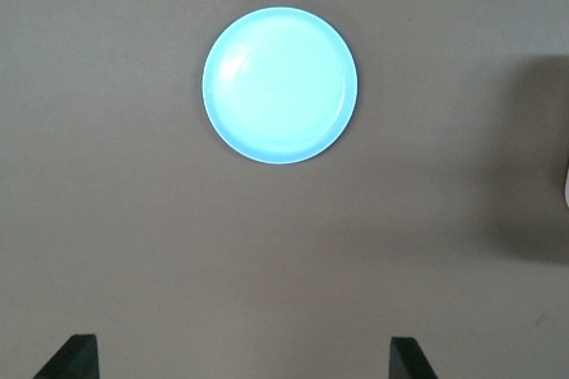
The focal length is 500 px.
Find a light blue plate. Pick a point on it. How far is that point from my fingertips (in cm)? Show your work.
Where the fingertips would meet: at (243, 364), depth ≈ 16.4 cm
Light blue plate: at (280, 82), depth ≈ 60.4 cm
Ahead = object depth − fingertip depth = 60.4 − 16.4 = 44.0 cm
Right of the fingertips ≈ 1.7 cm
Down from the fingertips ≈ -17.9 cm
Straight-line distance = √(ahead² + right² + down²) = √(44.0² + 1.7² + (-17.9)²) = 47.5 cm
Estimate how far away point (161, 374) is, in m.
0.682
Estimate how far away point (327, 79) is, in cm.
60.0
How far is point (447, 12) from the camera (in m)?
0.588
